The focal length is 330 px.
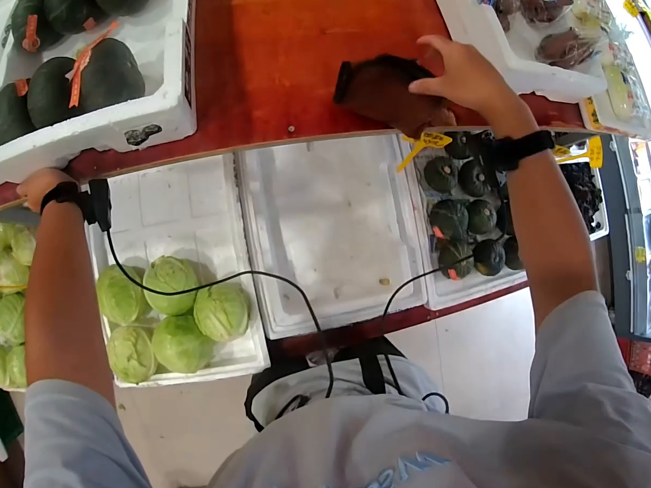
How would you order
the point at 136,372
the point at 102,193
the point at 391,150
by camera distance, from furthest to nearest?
the point at 391,150
the point at 136,372
the point at 102,193

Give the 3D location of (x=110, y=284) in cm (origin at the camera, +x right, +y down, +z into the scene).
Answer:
(-51.1, 9.9, 66.6)

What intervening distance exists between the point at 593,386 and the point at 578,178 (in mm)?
1176

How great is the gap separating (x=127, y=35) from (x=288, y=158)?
0.51 m

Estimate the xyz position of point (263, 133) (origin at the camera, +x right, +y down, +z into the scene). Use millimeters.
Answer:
(-85, -149, 431)

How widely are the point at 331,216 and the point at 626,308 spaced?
7.706 ft

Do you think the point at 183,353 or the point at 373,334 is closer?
the point at 183,353

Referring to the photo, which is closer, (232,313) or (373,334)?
(232,313)

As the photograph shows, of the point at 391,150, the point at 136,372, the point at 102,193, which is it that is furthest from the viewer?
the point at 391,150

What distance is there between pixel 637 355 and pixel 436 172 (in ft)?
7.46

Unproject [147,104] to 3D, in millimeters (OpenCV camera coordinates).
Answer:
(-195, -148, 299)

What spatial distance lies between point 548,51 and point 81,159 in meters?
0.84

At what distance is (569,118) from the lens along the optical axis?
54.4 cm

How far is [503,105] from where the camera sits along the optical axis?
299 millimetres

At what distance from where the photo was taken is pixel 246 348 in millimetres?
826

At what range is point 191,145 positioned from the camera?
1.354ft

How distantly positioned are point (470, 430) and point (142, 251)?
0.82 meters

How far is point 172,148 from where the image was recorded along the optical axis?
406mm

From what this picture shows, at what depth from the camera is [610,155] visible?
1.58 meters

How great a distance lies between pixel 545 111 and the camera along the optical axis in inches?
20.70

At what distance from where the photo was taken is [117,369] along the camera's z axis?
0.64 m

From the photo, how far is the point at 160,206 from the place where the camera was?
2.600ft

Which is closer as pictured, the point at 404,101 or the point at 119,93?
the point at 119,93
